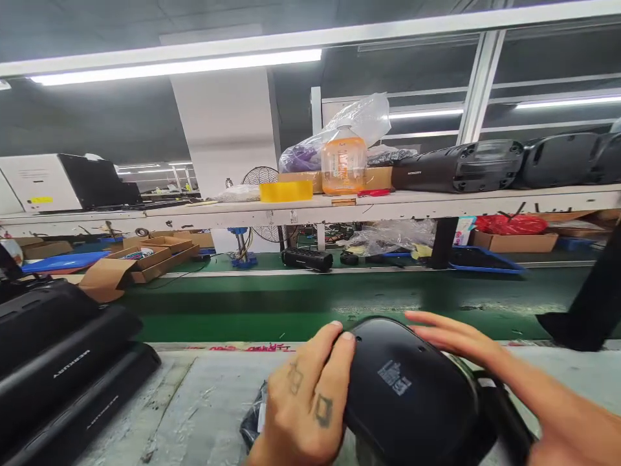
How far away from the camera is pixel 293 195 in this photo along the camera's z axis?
400 mm

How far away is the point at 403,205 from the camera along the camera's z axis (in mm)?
386

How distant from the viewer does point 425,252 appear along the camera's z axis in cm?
101.5

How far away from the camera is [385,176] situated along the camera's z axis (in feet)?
1.779

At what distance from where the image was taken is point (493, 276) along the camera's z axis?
922mm

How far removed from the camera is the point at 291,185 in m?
0.396

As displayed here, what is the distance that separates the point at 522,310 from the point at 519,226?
0.760 m

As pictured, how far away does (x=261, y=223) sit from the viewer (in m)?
0.387

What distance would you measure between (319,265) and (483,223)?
3.242 feet

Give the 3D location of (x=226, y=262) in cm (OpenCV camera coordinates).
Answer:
(-47.0, 21.8, 108.4)

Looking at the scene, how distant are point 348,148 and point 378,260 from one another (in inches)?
30.53

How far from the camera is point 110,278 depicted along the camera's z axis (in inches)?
30.56

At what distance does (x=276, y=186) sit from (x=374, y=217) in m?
0.203

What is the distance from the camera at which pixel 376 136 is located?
61.6 cm

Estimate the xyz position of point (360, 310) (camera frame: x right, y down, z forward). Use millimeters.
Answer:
(153, 320, 646)

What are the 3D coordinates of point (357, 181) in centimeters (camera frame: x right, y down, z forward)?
(10.1, -14.8, 45.8)
